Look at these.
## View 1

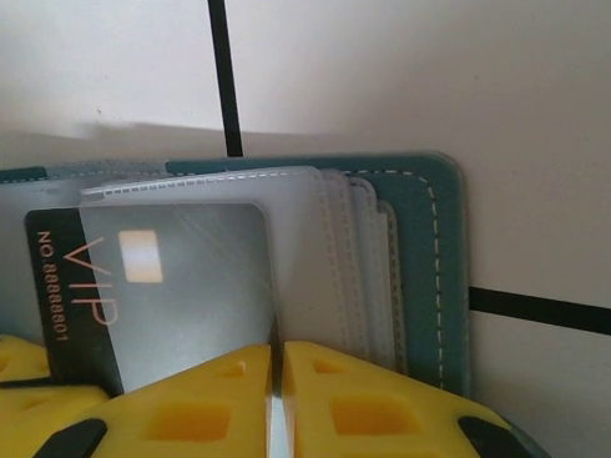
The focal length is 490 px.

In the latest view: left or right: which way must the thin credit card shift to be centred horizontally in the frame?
right
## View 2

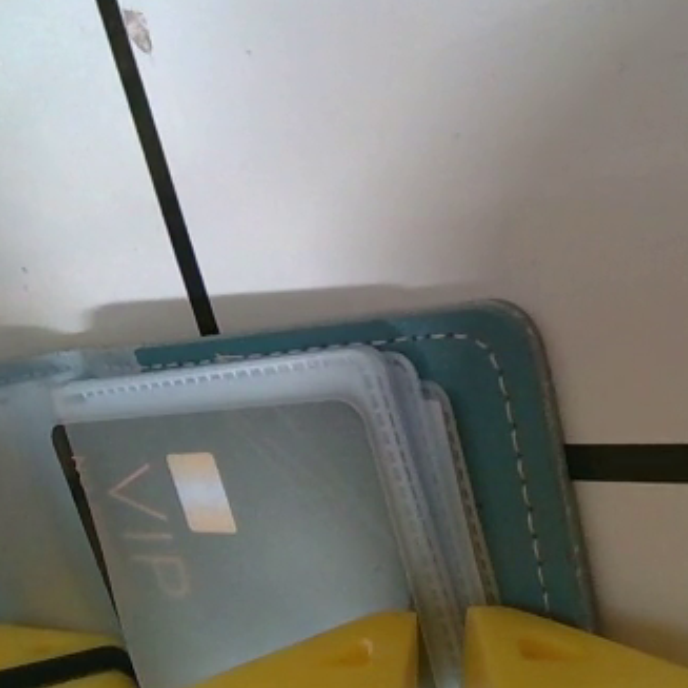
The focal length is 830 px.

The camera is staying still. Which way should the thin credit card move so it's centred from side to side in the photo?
right
